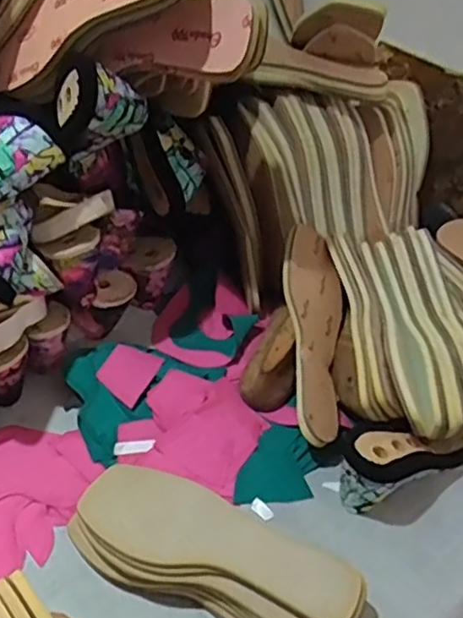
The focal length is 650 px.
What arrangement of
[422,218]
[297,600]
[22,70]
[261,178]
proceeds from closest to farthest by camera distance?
1. [297,600]
2. [22,70]
3. [261,178]
4. [422,218]

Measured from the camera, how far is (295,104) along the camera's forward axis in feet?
2.455

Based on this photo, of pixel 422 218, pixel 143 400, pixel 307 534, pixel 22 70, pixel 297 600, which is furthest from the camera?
pixel 422 218

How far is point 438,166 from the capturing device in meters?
0.846

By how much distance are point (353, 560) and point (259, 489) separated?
10.9cm

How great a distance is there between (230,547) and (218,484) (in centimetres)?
11.8

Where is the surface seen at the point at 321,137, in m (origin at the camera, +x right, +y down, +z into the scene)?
(0.101, -0.194, 0.751)

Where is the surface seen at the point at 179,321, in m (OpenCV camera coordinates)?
(-0.066, 0.016, 0.813)

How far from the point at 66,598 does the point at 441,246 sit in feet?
1.852

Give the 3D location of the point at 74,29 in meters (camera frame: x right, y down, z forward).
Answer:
(-0.129, -0.230, 0.532)

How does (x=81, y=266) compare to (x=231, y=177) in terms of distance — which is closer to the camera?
(x=81, y=266)

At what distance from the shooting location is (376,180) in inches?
30.85

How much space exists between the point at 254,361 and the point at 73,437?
0.212 meters

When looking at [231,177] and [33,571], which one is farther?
[231,177]

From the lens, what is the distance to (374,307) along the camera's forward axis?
68.6cm

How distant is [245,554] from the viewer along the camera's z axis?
20.90 inches

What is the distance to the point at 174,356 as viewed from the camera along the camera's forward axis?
0.777 metres

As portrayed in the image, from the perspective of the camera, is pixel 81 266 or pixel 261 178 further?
pixel 261 178

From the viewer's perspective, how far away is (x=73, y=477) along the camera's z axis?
0.633 m

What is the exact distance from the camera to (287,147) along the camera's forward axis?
2.462 feet

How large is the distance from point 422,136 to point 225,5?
15.41 inches

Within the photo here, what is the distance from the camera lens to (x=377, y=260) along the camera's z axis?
0.738 metres

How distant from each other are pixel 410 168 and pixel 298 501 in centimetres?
42.4
